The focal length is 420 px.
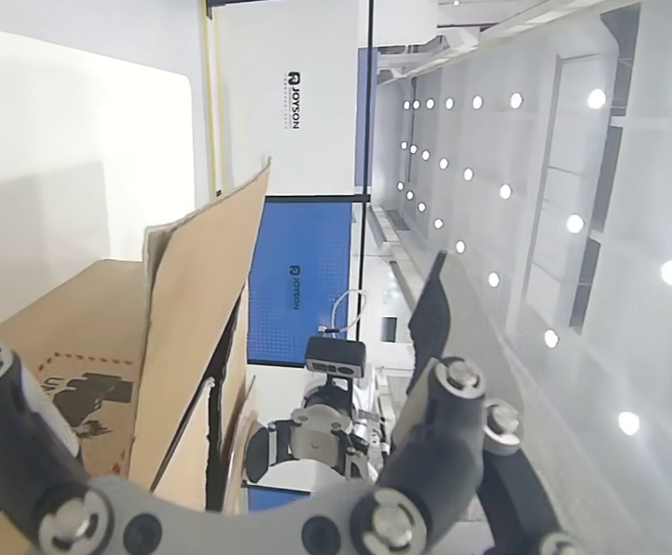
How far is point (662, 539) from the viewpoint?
13.219 feet

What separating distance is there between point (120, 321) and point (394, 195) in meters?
7.62

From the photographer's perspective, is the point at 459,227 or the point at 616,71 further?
the point at 459,227

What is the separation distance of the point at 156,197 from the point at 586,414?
5.53 m

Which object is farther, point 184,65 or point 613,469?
point 613,469

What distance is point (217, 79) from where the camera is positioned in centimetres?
284.5

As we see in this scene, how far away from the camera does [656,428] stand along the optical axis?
14.034 feet

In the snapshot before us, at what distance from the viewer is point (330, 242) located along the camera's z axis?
3303mm

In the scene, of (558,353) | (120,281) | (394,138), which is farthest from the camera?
(394,138)

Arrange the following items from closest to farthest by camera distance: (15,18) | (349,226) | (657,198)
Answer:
(15,18), (349,226), (657,198)

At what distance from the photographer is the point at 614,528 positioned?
4.47m

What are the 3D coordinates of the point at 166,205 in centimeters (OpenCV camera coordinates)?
(-25.5, -10.8, 59.7)

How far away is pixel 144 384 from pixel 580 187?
585.5 centimetres

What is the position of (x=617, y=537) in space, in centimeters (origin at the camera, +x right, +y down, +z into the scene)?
(255.7, 236.4, 442.1)

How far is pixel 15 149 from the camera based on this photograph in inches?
10.21

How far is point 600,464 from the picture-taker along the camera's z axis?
188.95 inches

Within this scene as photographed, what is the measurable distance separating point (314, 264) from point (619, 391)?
3.39 m

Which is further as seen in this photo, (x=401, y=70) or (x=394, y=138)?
(x=394, y=138)

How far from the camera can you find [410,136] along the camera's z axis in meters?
7.33

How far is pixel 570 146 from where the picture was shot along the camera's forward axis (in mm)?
5317

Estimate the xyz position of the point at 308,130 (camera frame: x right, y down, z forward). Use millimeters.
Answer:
(-184, -1048, 2959)

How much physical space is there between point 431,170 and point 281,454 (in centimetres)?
746.7

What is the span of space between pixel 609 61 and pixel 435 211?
131.20 inches
